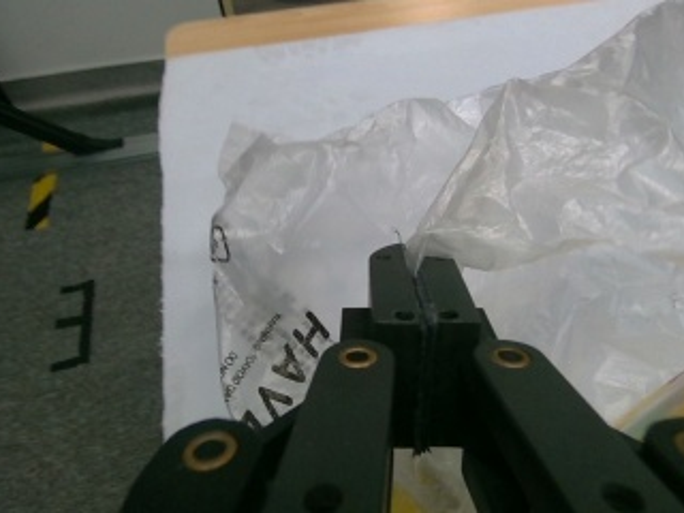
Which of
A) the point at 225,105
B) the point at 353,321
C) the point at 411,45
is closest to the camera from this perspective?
the point at 353,321

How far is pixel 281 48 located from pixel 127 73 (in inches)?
46.70

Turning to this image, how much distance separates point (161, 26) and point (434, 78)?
1.21 meters

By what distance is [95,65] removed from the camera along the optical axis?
4.361ft

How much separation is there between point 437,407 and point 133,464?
0.86 metres

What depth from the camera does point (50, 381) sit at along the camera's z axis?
882 mm

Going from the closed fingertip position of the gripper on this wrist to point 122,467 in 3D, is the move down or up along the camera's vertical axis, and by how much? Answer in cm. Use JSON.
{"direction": "down", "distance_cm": 34.6}

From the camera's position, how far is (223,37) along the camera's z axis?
0.42 meters

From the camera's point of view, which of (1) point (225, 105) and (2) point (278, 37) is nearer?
(1) point (225, 105)

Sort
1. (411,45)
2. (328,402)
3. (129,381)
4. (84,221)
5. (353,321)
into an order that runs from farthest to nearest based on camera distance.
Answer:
1. (84,221)
2. (129,381)
3. (411,45)
4. (353,321)
5. (328,402)

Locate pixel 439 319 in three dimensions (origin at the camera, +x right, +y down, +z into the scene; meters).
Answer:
(0.017, 0.011, 0.079)

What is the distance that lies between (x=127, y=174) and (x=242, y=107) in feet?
3.25

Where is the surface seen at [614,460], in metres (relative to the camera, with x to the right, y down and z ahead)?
(0.031, 0.023, 0.051)

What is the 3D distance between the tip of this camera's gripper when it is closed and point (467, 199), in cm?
4.0

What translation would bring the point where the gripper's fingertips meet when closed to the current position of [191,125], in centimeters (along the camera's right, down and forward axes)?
(-11.7, -9.8, 20.9)

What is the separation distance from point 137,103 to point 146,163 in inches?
10.40

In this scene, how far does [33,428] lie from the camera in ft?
2.73

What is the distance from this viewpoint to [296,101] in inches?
13.20

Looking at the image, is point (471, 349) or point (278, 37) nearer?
point (471, 349)

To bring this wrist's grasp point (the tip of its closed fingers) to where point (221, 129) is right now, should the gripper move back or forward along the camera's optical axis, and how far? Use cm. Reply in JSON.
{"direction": "forward", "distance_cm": 20.5}

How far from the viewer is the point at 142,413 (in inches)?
33.02

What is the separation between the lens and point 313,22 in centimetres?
42.1

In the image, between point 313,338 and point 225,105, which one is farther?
point 225,105

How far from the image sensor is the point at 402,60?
1.194 feet

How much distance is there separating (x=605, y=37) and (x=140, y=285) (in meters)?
0.93

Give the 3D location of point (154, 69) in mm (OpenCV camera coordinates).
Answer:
(-544, -546, 1368)

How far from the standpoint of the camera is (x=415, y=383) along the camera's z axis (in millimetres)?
80
